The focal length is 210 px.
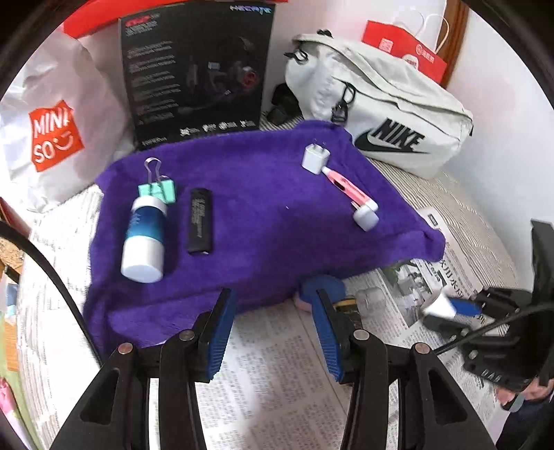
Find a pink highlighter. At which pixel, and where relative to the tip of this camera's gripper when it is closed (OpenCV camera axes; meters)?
[346, 187], offset (0.091, -0.102, 0.117)

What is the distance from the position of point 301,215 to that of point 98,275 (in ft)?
0.67

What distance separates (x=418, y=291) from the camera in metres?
0.19

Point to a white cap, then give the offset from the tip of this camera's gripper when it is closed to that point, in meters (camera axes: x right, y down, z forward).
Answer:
[365,218], offset (0.100, -0.059, 0.083)

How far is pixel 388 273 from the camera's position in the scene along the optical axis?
202 millimetres

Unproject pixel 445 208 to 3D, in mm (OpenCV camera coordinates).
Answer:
(316, -60, 292)

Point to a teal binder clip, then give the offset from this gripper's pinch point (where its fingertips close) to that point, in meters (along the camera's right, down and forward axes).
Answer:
(159, 190), offset (-0.124, -0.090, 0.074)

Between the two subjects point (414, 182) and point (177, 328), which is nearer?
point (177, 328)

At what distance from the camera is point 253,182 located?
0.25 metres

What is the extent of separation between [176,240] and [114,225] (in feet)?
0.22

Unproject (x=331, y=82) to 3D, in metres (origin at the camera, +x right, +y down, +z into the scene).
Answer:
(0.083, -0.228, 0.234)

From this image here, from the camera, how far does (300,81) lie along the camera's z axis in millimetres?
281

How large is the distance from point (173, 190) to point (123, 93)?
0.18 meters

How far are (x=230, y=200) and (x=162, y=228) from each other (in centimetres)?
8.3

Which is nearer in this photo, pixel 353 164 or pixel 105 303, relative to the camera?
pixel 105 303

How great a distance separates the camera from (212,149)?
9.72 inches

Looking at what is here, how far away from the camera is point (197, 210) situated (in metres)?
0.20

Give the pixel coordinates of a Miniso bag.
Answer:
(52, 132)

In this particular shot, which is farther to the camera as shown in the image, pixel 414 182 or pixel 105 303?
pixel 414 182

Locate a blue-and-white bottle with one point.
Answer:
(144, 239)

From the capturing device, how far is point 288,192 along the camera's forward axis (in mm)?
243

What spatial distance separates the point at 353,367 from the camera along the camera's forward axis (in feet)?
0.20

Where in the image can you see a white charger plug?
(314, 159)
